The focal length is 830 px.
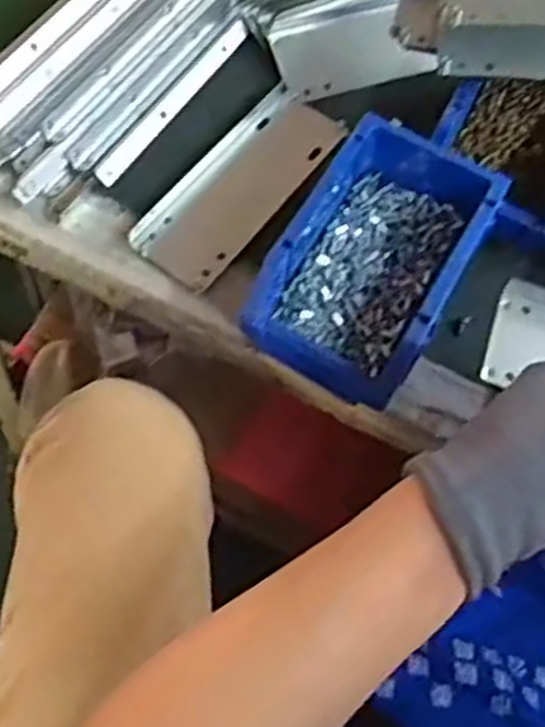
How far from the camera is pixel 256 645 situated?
0.369 m

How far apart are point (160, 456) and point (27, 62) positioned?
0.297 m

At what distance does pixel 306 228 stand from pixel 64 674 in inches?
11.37

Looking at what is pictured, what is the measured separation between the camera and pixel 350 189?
0.552 meters

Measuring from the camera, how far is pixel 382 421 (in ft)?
1.724

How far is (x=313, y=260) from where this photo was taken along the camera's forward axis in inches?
20.92

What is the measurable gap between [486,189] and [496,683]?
325mm

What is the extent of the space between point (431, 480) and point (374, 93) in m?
0.353

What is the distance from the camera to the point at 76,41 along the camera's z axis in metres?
0.576

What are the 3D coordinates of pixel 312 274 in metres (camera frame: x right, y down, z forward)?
(0.025, -0.059, 0.529)

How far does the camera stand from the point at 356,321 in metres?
0.524

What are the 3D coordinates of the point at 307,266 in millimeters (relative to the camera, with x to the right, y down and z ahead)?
(21, -64, 530)

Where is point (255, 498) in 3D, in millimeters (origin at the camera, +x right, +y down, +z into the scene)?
(-20, 129, 864)

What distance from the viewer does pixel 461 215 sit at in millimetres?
539

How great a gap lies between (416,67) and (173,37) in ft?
0.615

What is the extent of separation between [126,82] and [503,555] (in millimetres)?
404

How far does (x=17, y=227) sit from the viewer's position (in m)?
0.541

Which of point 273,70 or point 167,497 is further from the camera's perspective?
point 273,70

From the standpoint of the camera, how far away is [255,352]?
52.9 cm
